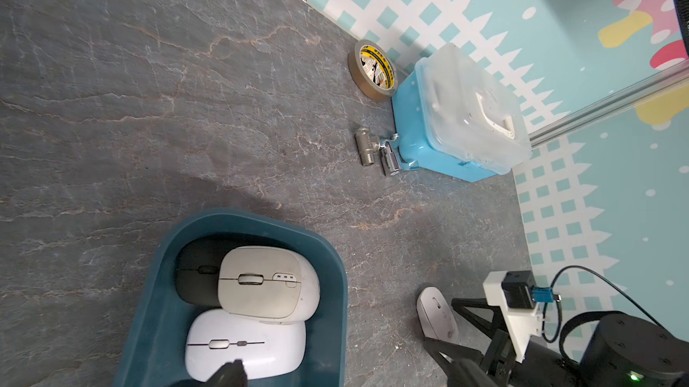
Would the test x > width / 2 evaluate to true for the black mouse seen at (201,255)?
no
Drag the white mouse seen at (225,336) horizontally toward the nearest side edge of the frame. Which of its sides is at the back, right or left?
right
